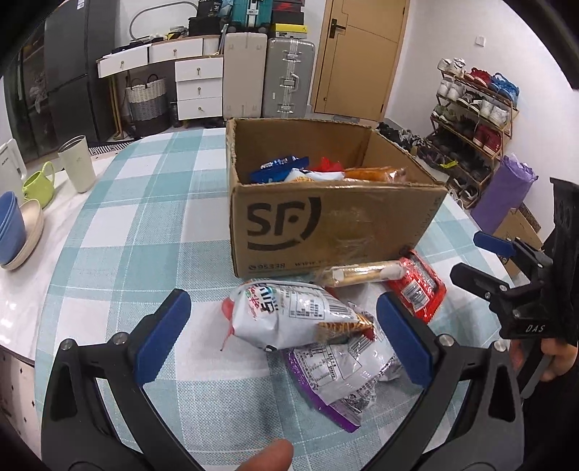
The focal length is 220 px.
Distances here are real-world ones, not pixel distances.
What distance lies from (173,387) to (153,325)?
0.476ft

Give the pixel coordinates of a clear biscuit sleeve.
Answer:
[362,274]

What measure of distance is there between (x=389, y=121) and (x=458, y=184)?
6.223 ft

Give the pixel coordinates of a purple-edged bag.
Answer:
(344,373)

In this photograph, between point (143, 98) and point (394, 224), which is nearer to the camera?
point (394, 224)

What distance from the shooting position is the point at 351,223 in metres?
0.22

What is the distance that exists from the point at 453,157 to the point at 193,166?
2.34 metres

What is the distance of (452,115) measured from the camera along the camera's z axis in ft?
5.30

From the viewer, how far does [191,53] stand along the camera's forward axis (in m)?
1.37

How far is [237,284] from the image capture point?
24.5 cm

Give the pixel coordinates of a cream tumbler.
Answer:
[78, 163]

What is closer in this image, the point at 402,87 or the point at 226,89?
the point at 226,89

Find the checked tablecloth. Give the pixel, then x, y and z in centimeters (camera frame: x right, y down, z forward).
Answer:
[138, 232], at (-21.7, 0.8, 28.3)

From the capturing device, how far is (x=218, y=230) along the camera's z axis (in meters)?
0.30

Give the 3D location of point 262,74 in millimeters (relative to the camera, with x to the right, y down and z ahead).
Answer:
(-191, -1387, 1669)

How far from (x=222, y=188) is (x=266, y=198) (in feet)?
0.75

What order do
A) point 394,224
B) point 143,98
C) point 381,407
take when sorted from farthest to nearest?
point 143,98 > point 394,224 > point 381,407

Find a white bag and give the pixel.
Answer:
(290, 319)

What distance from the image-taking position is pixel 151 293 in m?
0.22

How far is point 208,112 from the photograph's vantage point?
1.87 metres

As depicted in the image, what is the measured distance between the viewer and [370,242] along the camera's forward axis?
0.807 ft

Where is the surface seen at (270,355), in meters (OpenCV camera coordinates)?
(-0.012, 0.125, 0.192)

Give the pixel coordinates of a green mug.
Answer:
(38, 183)
